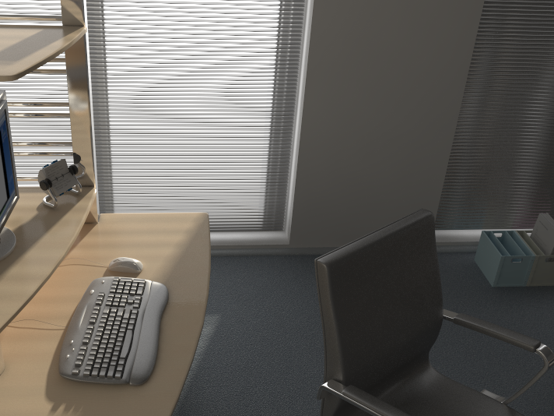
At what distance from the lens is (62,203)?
7.71 ft

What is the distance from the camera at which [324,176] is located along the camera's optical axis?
3592mm

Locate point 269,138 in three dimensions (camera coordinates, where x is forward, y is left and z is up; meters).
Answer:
(3.52, 0.04, 0.36)

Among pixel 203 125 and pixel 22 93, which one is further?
pixel 203 125

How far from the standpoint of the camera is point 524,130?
146 inches

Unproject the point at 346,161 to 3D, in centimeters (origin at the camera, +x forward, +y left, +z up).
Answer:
(357, -36, 24)

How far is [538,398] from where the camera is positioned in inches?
118

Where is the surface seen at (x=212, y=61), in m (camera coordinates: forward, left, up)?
(3.27, 0.31, 0.70)

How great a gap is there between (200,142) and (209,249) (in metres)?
1.12

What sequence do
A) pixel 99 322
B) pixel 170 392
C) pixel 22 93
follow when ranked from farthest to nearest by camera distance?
1. pixel 22 93
2. pixel 99 322
3. pixel 170 392

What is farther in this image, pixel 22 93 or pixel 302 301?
pixel 302 301

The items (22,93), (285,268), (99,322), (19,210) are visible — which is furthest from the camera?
(285,268)

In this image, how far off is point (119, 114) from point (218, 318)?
1.09m

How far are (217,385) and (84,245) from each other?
0.89 metres

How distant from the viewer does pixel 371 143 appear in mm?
3533

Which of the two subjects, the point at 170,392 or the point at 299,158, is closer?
the point at 170,392

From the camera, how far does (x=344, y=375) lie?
1.97m

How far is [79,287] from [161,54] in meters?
1.40

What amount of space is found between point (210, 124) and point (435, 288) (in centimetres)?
162

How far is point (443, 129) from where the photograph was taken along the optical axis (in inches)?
140

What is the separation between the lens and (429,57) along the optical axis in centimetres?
334

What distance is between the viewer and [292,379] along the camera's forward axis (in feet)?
9.71

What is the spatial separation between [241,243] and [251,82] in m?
0.90
